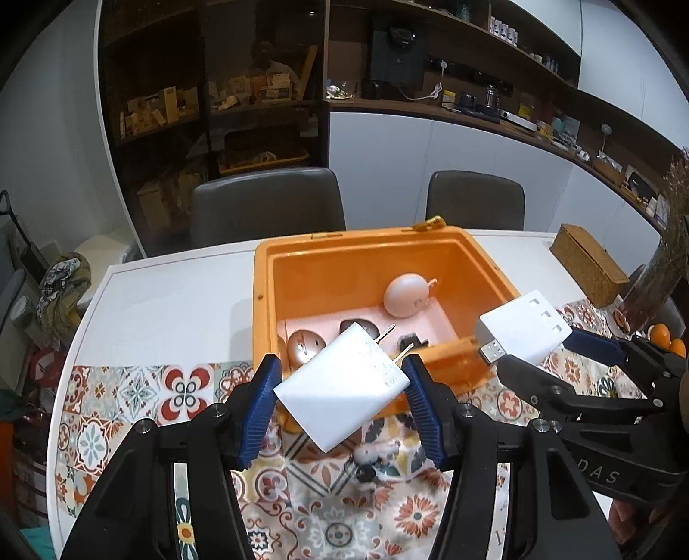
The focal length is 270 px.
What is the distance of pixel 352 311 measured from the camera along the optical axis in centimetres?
40.9

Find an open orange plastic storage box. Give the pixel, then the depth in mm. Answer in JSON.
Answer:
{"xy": [375, 246], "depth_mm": 335}

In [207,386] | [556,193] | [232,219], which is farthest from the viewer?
[556,193]

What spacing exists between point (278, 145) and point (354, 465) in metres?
1.206

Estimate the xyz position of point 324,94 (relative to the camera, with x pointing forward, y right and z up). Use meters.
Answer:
(0.754, -0.061, 0.712)

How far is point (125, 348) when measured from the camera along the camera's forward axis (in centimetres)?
34.3

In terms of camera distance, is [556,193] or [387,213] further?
[556,193]

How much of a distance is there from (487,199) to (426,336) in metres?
0.496

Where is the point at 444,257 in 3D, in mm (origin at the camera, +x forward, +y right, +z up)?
(372, 153, 53)

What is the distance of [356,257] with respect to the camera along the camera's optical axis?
340 millimetres

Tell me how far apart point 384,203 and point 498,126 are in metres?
0.731

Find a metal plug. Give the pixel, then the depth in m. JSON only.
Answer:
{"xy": [523, 334], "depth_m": 0.138}

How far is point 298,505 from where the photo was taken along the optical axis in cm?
22.4

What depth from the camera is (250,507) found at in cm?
21.5

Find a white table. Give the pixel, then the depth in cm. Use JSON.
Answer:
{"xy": [172, 297], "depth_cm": 43.2}

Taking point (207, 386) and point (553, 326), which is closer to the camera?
point (553, 326)

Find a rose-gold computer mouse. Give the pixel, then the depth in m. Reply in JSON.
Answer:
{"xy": [306, 345], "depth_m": 0.331}

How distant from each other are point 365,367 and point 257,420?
46mm

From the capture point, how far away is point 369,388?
0.322 ft

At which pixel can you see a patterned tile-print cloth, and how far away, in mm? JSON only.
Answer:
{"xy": [129, 401], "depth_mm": 282}

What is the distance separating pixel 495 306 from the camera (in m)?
0.290

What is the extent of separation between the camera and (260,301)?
0.244m
